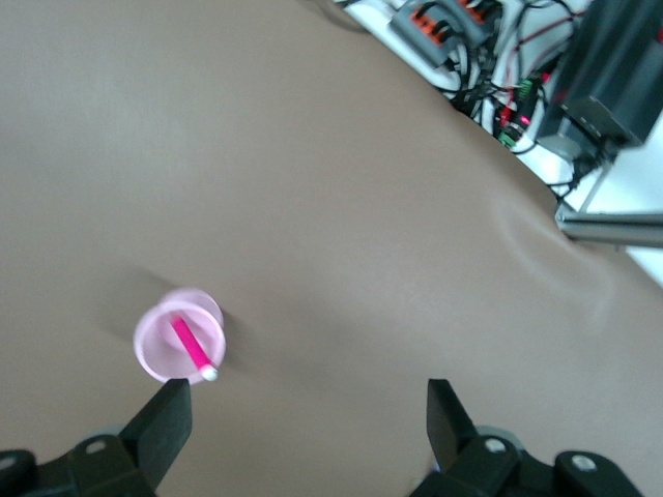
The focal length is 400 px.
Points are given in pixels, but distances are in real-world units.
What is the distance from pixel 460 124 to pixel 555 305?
348 millimetres

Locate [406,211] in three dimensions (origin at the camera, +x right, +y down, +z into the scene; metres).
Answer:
(0.106, -0.061, 0.591)

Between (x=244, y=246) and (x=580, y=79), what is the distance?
488 mm

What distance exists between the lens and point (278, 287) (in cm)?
55.5

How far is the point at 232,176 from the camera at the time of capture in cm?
52.4

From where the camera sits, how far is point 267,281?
1.805ft

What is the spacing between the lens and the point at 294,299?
56.2 cm

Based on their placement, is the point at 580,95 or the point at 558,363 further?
the point at 558,363

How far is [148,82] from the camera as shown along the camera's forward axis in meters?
0.488

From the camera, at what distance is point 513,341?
66.5 cm

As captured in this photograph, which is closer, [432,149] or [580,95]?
[580,95]

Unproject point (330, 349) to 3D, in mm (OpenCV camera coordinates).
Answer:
(-5, 140, 584)

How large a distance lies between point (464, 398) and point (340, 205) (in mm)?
375

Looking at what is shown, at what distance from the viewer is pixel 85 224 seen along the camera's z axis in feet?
1.592

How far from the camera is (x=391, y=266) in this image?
1.950 ft

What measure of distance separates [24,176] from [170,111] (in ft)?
0.601

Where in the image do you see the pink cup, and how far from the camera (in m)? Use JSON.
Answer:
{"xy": [153, 350], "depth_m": 0.461}

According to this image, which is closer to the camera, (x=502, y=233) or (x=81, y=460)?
(x=81, y=460)
